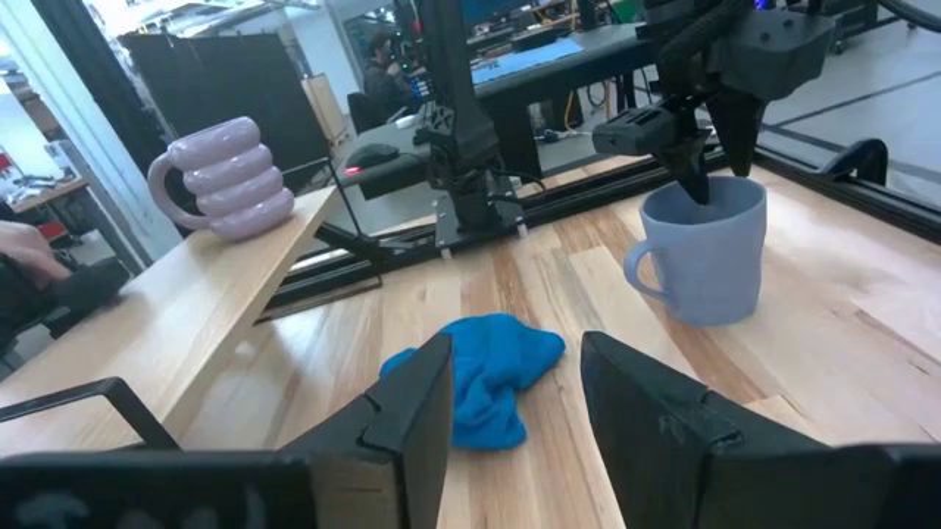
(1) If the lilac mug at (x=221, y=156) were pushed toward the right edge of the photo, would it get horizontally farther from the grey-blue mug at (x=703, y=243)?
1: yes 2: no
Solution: 2
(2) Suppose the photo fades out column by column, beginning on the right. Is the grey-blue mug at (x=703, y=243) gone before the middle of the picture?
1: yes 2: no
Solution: 1
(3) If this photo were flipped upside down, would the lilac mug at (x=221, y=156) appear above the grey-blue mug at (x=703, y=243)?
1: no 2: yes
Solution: 1
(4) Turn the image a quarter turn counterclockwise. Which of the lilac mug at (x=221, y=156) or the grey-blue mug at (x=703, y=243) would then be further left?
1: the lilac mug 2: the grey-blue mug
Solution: 1
